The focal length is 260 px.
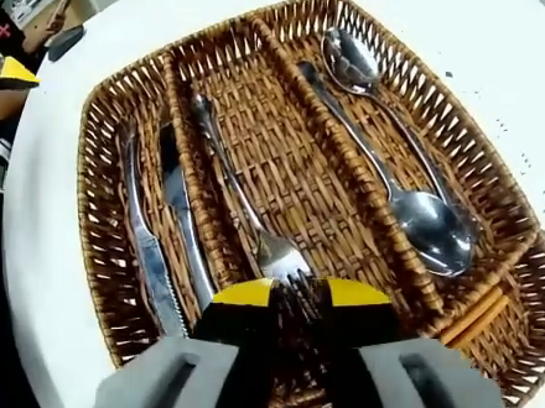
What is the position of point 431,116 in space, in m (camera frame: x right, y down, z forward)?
(0.127, -0.066, 0.172)

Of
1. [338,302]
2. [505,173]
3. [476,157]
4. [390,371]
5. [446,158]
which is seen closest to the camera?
[390,371]

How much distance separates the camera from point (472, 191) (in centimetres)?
15.3

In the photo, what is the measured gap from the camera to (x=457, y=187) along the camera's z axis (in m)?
0.161

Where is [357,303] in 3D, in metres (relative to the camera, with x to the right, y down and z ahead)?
(0.030, 0.038, 0.089)

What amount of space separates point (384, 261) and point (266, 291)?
8.9 centimetres

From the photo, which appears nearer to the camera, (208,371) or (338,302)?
(208,371)

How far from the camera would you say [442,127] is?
0.166 metres

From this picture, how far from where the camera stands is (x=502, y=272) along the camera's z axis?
0.099m

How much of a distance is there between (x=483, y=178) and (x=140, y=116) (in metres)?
0.301

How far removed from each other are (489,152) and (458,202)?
43mm

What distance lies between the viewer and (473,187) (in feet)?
0.498

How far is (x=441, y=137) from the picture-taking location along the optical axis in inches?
6.68

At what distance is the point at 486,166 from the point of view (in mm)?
137

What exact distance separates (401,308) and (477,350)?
0.070 metres

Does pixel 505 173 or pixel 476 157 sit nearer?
pixel 505 173

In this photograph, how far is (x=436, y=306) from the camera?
4.25 inches

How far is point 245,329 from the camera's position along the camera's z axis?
2.97 inches

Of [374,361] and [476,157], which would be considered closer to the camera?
[374,361]

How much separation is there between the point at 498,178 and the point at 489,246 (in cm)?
4.9

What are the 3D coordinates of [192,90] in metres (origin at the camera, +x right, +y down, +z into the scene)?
(-0.077, -0.103, 0.221)

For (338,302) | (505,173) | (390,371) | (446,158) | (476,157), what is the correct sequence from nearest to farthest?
(390,371), (338,302), (505,173), (476,157), (446,158)

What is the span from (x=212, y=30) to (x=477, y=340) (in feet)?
1.075
